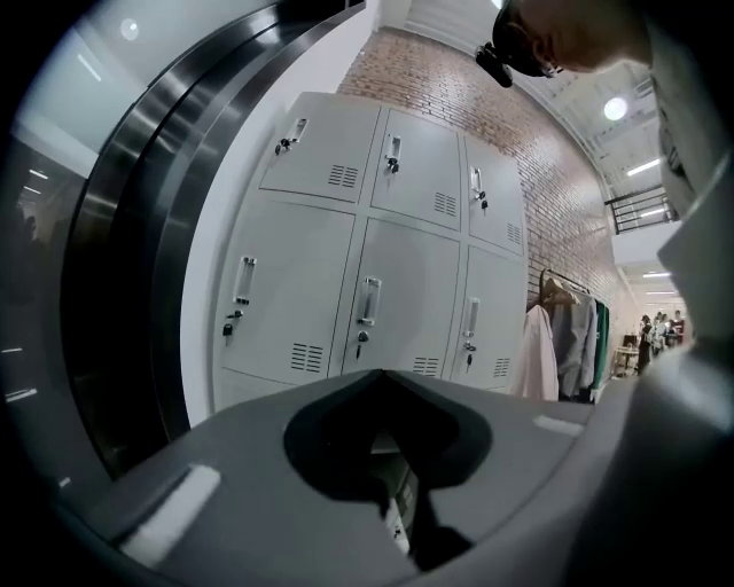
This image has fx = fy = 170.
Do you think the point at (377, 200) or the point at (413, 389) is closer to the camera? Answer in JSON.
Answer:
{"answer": "point at (413, 389)"}
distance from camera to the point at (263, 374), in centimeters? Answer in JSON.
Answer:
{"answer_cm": 30.4}
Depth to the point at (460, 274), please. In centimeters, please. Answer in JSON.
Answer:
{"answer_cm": 42.3}
